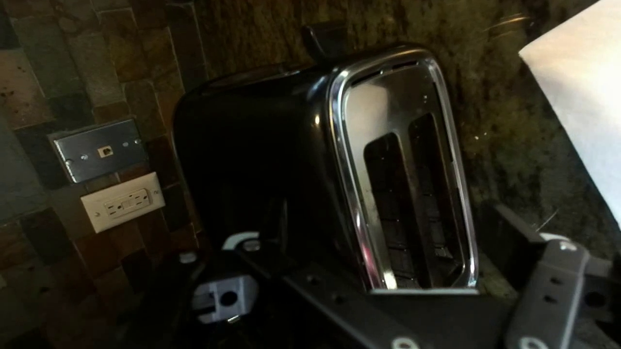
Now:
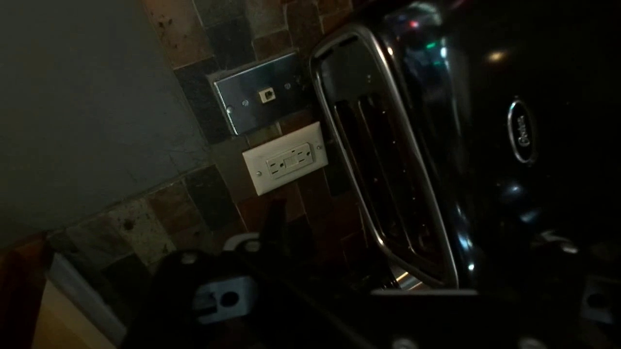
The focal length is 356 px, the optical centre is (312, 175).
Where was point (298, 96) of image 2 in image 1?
[135, 152]
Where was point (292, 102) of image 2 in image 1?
[130, 157]
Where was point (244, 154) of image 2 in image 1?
[83, 198]
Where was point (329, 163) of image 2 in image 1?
[166, 204]
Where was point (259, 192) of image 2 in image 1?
[97, 230]
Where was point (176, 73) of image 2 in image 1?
[16, 133]
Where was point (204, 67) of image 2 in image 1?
[45, 128]
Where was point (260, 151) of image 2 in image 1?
[98, 196]
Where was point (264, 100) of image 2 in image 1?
[102, 155]
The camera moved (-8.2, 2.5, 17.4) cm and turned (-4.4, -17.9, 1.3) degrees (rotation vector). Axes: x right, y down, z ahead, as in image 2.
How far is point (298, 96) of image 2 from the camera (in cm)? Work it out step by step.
In image 1: (135, 152)
Lens distortion: small
With the camera's turn undone = (135, 152) rotated by (4.4, 17.9, -1.3) degrees = (257, 130)
Disparity in x = 257 - 298 = -41 px
Pixels from centre = 257 - 312 = -55 px
Depth = (focal length × move right - pixels from centre × move ahead) / disparity = (356 × (-8.2) - (-55) × 17.4) / (-41) = (-2919.2 - (-957)) / (-41) = -1962.2 / (-41) = 47.9 cm
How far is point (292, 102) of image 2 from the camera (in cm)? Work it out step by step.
In image 1: (130, 157)
Lens distortion: small
With the camera's turn undone = (130, 157) rotated by (4.4, 17.9, -1.3) degrees = (253, 135)
Disparity in x = 253 - 292 = -39 px
Pixels from centre = 253 - 312 = -59 px
Depth = (focal length × move right - pixels from centre × move ahead) / disparity = (356 × (-8.2) - (-59) × 17.4) / (-39) = (-2919.2 - (-1026.6)) / (-39) = -1892.6 / (-39) = 48.5 cm
